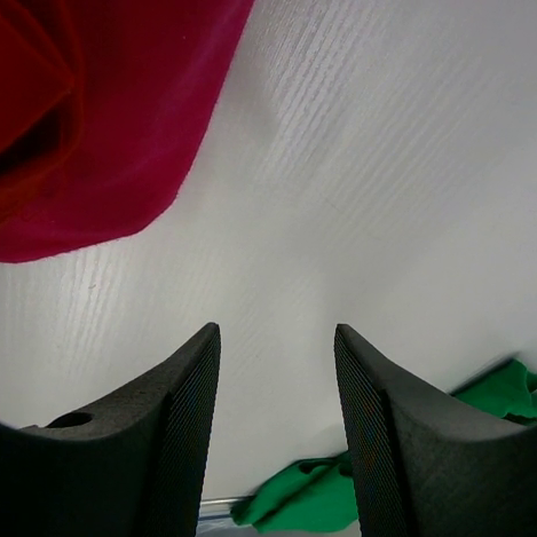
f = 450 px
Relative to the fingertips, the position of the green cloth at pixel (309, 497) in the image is lower.
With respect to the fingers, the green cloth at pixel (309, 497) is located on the right.
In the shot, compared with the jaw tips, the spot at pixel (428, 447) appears lower.
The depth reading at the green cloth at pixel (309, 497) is 474 mm.
